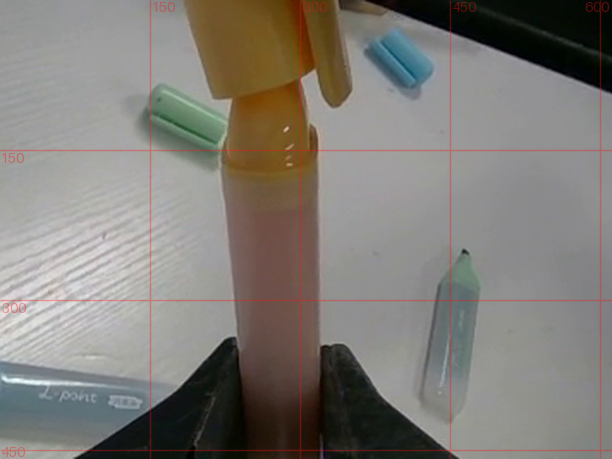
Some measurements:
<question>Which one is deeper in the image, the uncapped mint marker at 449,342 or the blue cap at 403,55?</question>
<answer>blue cap</answer>
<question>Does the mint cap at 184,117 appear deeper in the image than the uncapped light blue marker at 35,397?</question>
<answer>yes</answer>
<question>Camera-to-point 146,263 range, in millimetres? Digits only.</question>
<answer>306</answer>
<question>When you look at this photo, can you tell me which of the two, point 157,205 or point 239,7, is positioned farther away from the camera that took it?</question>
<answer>point 157,205</answer>
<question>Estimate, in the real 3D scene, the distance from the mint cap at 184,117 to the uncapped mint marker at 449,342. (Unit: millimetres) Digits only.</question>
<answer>179</answer>
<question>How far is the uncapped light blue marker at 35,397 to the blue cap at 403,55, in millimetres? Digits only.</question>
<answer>318</answer>
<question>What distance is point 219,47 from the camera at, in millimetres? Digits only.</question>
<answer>89</answer>
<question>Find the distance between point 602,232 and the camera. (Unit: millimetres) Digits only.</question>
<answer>492</answer>
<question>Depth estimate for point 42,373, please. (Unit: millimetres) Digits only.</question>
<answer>250</answer>
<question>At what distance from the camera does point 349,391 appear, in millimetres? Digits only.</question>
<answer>108</answer>
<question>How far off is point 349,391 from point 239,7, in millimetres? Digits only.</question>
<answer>60</answer>
